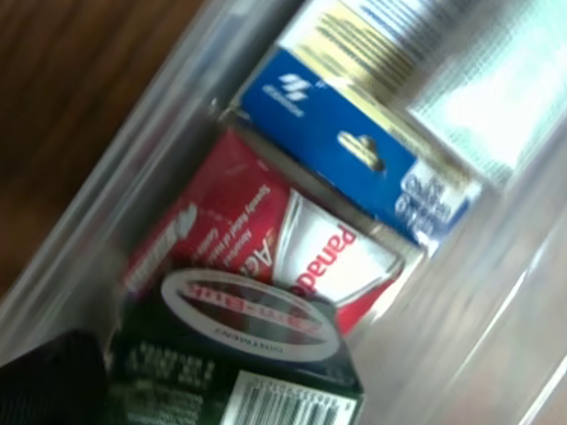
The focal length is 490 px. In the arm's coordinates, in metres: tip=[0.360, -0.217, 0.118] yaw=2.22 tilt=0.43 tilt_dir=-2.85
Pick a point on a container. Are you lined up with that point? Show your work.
Container: at (461, 353)
Going straight down, the gripper lands at: (286, 258)
Gap right in the image: about 0.088 m
Gap up in the image: about -0.058 m
Image right, in the arm's axes = (cos(yaw), sin(yaw)) = (cos(2.22), sin(2.22)) = (-0.605, 0.797)
Image up, in the arm's axes = (-sin(yaw), cos(yaw)) = (-0.797, -0.605)
Move = gap right * image right + gap up * image up = 0.088 * (-0.605, 0.797) + (-0.058) * (-0.797, -0.605) = (-0.007, 0.105) m
New position = tip + move = (0.360, -0.217) + (-0.007, 0.105) = (0.353, -0.112) m
Length of the move = sqrt((-0.007)^2 + 0.105^2) = 0.105 m
Lined up (within 0.02 m)? 0.105 >= 0.02, so no
